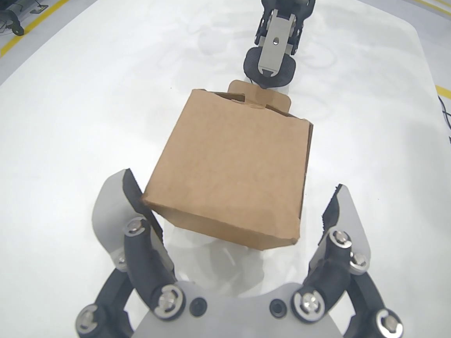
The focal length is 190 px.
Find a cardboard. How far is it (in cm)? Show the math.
Pixel: (228, 176)
Edge pixels: (167, 142), (304, 181)
Size in the image = √((304 − 167)² + (181 − 142)²) = 142 px
Actual size ≈ 8.0 cm
Distance from the camera = focal length × actual size ÷ size in the image = 190 × 8.0 ÷ 142 = 10.7 cm
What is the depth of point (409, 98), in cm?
27.1
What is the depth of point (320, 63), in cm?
27.7
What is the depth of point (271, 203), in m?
0.094
